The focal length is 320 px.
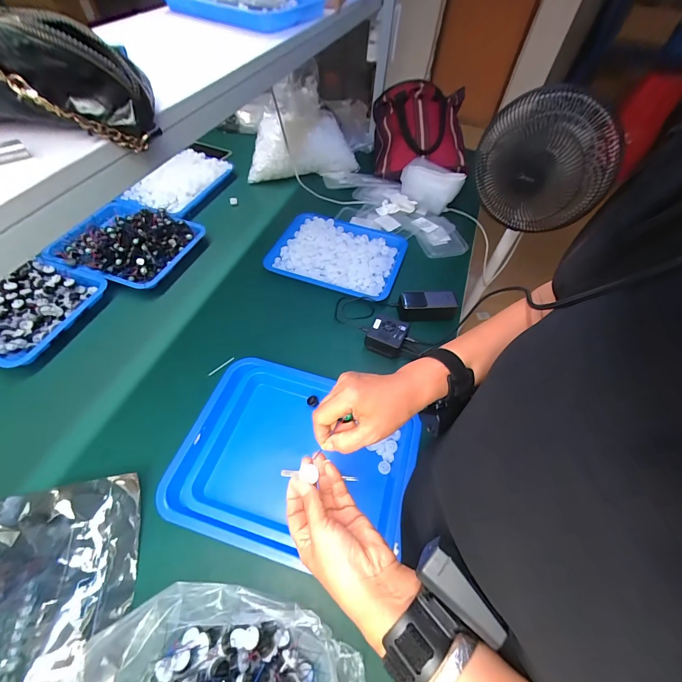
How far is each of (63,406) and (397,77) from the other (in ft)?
5.61

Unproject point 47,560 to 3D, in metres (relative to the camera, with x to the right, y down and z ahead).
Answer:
(-0.408, 0.305, 0.449)

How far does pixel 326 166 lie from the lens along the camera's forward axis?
3.314 feet

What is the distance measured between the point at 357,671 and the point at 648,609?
15.88 inches

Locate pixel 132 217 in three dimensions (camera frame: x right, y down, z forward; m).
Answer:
(-0.493, -0.293, 0.764)

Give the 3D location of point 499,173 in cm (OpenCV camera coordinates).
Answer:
(38.7, -40.9, 78.9)

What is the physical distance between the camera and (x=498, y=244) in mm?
1024

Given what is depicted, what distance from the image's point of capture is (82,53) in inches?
10.79

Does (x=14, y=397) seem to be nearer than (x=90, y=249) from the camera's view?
Yes

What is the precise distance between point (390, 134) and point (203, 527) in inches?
47.56

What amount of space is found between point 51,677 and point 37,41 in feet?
2.13

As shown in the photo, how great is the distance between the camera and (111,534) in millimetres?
483

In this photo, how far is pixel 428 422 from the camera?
392mm

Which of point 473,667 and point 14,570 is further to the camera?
point 14,570

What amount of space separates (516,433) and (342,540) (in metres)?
0.17

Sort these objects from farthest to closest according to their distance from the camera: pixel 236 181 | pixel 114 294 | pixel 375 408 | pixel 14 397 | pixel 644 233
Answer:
1. pixel 236 181
2. pixel 114 294
3. pixel 14 397
4. pixel 375 408
5. pixel 644 233

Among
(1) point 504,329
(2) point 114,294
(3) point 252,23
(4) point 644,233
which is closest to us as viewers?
(4) point 644,233

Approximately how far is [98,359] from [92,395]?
8.1cm

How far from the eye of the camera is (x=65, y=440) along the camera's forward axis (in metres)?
0.70

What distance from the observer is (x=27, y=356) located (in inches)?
25.33

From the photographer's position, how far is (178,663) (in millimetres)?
399

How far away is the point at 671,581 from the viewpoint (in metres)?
0.13

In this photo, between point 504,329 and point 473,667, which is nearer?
point 473,667
